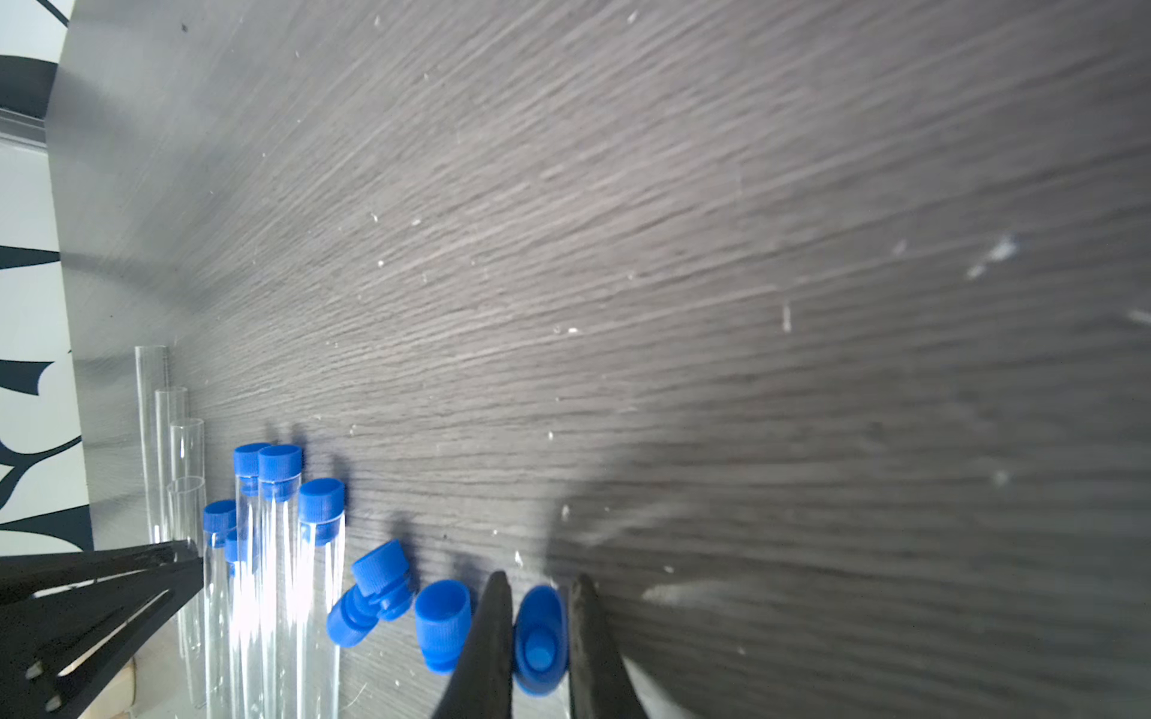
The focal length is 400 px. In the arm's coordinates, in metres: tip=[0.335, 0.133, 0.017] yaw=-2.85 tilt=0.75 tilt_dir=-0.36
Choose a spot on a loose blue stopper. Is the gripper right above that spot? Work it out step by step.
Loose blue stopper: at (541, 640)
Where the gripper would land: (558, 592)
Error right in the image ≈ 0.006 m, ignoring height (the point only appears left of the landing spot because of the viewpoint)
Error up in the image ≈ 0.000 m
Image right, in the arm's axes = (cos(yaw), sin(yaw)) = (cos(-2.85), sin(-2.85)) = (-0.958, -0.287)
Image up, in the arm's axes = (-sin(yaw), cos(yaw)) = (0.287, -0.958)
Move = error right × image right + error up × image up = 0.006 × (-0.958, -0.287) + 0.000 × (0.287, -0.958) = (-0.006, -0.002) m
Target = tip + move = (0.335, 0.133) + (-0.006, -0.002) = (0.329, 0.131) m
Length of the move = √((-0.006)² + (-0.002)²) = 0.006 m
Lined up (within 0.02 m)? 0.006 < 0.02, so yes
